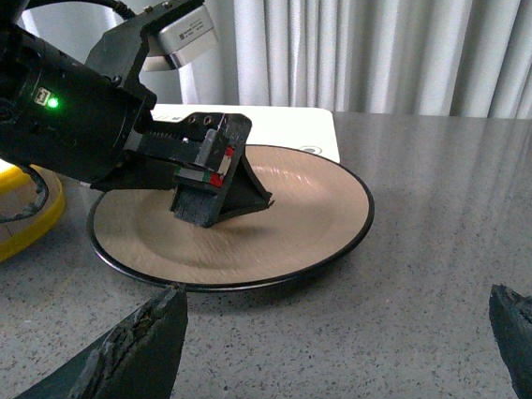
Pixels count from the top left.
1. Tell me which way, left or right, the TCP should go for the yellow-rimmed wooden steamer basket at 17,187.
Left, judging by the image.
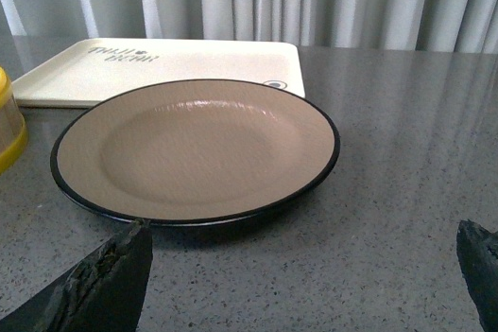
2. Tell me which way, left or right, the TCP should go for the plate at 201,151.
Left, judging by the image.
